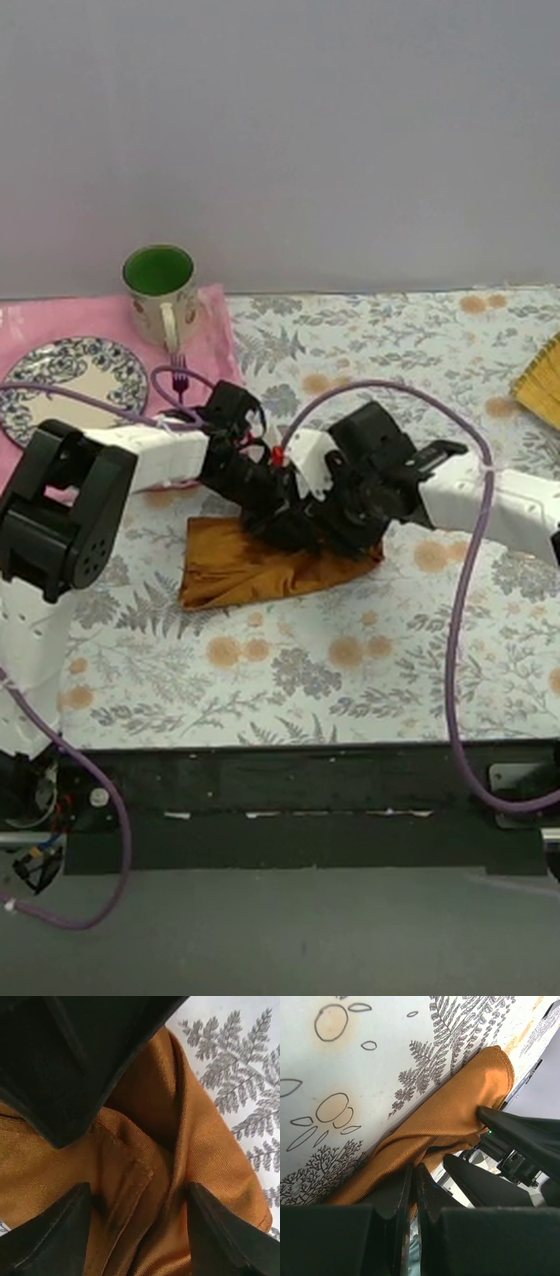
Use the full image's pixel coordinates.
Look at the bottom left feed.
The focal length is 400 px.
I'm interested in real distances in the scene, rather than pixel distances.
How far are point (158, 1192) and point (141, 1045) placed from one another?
5.8cm

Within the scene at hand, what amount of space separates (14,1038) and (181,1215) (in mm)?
91

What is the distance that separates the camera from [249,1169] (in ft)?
0.522

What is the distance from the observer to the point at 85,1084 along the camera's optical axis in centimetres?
11.6

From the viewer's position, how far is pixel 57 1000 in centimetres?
8.5

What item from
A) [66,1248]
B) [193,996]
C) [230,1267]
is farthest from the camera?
[193,996]

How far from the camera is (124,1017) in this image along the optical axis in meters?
0.103

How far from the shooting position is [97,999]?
0.093 metres

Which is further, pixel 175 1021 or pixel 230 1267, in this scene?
pixel 175 1021

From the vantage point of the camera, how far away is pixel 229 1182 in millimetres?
155

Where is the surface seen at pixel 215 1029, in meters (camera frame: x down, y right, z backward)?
(-0.040, 0.028, -0.150)

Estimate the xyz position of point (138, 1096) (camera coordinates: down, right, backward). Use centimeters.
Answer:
(-1.4, -0.1, -14.7)

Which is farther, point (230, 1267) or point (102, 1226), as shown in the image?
point (102, 1226)

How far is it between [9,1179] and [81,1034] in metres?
0.080

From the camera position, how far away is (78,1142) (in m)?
0.149

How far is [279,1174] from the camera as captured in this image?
170 millimetres

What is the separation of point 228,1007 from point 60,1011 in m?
0.080
